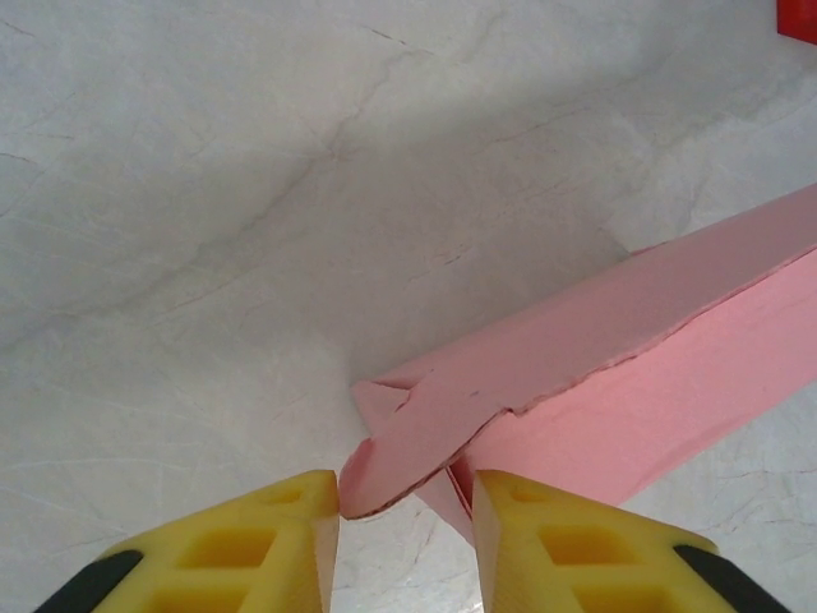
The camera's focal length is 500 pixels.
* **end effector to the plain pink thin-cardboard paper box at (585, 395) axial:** 2.6 cm
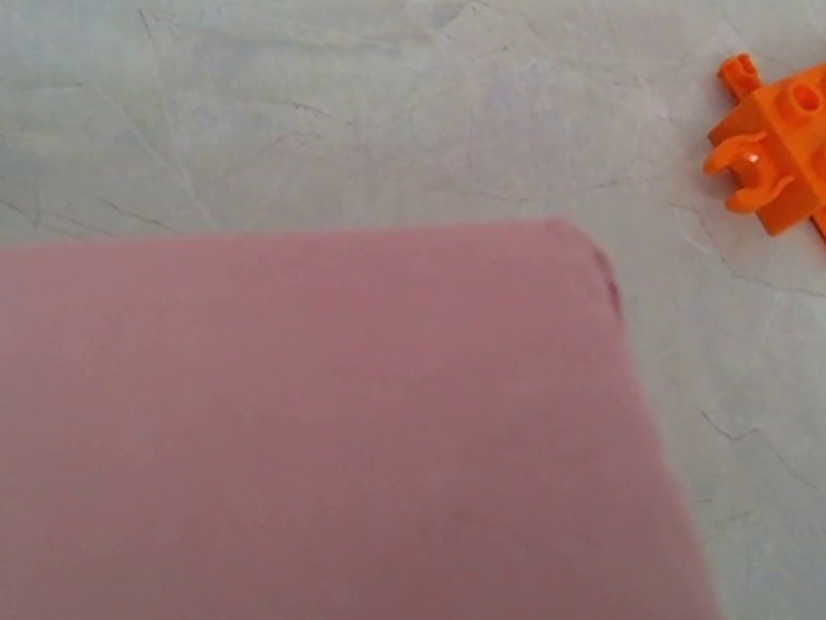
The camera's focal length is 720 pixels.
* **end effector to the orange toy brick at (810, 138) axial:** 10.2 cm
